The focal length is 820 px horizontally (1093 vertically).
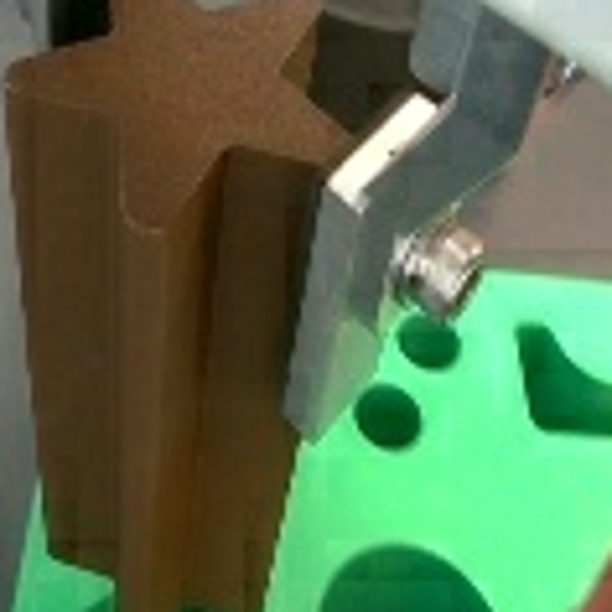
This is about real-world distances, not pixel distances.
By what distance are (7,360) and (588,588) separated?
225 mm

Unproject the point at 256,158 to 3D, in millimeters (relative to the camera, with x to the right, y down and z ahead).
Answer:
(-8, -16, 125)

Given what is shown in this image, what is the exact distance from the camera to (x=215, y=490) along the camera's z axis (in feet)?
0.534

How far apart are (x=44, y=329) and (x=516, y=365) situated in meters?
0.189

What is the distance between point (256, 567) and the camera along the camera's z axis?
17.2cm

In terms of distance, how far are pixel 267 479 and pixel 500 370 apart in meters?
0.149

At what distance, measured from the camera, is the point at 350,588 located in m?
0.248

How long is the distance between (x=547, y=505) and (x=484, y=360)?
0.046 meters

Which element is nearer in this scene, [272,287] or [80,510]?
[272,287]

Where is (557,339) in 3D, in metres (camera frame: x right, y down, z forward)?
(0.085, 0.010, 0.302)

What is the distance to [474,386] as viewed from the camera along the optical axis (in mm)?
284

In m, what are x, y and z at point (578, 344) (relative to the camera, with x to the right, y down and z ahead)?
(0.092, 0.011, 0.301)

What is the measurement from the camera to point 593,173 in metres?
0.444

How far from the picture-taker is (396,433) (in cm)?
28.7

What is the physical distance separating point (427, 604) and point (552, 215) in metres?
0.210

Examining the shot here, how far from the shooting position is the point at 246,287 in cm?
13.8

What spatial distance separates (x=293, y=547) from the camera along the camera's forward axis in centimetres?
23.9

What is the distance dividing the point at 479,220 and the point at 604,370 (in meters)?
0.127

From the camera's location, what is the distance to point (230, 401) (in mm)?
151
